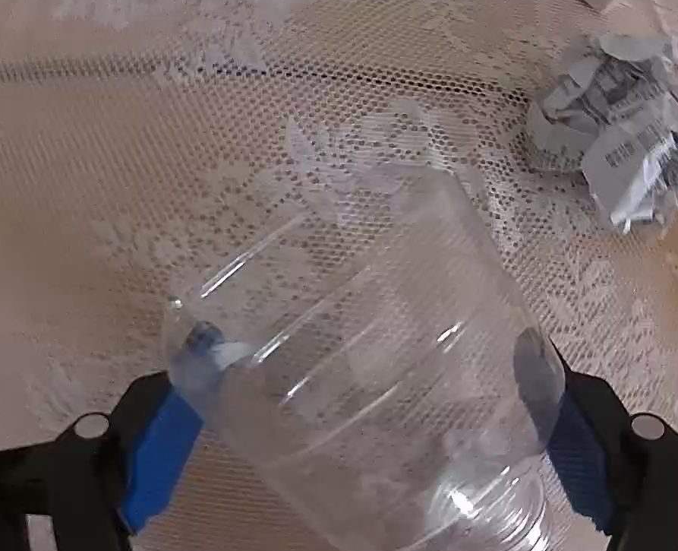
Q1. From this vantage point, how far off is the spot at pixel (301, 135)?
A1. It's 13.4 cm away.

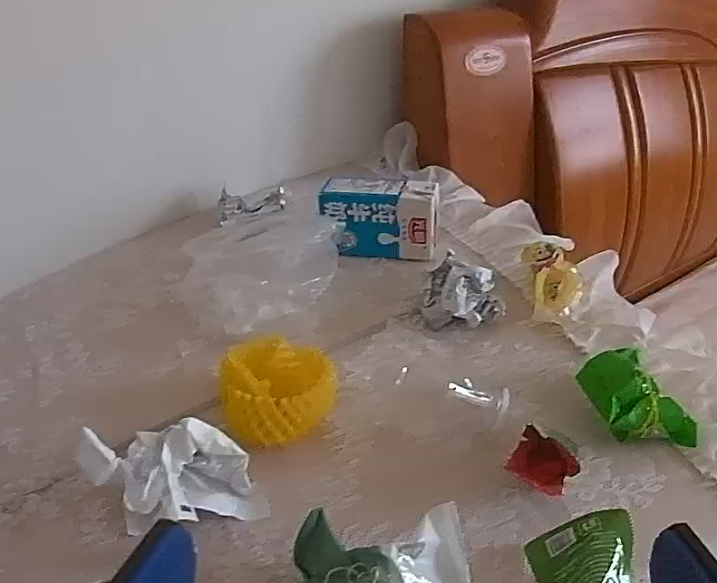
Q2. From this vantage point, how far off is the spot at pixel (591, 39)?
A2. It's 64.9 cm away.

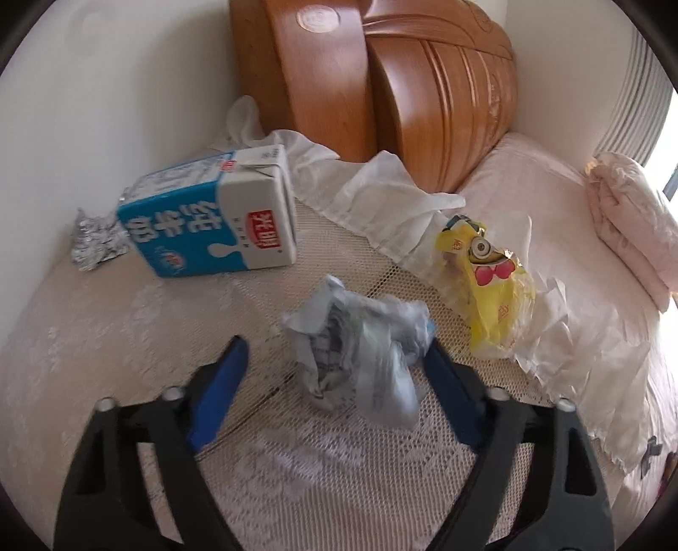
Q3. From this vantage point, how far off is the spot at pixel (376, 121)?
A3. It's 31.1 cm away.

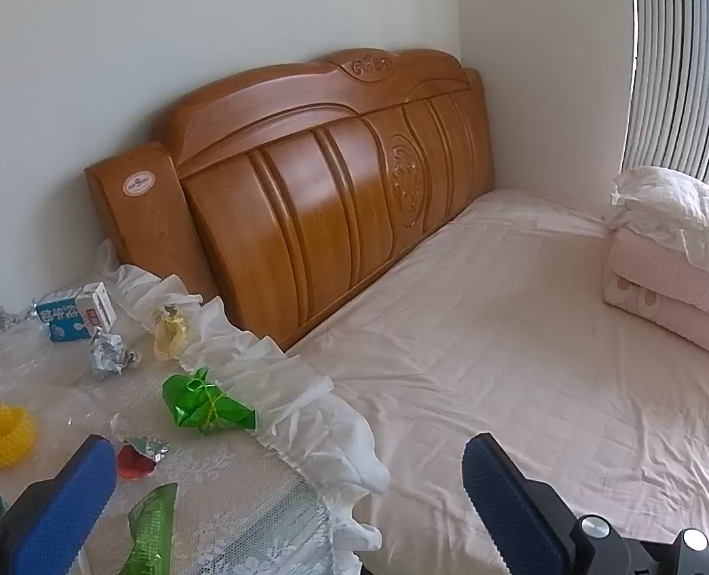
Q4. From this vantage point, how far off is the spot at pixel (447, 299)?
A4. It's 105.7 cm away.

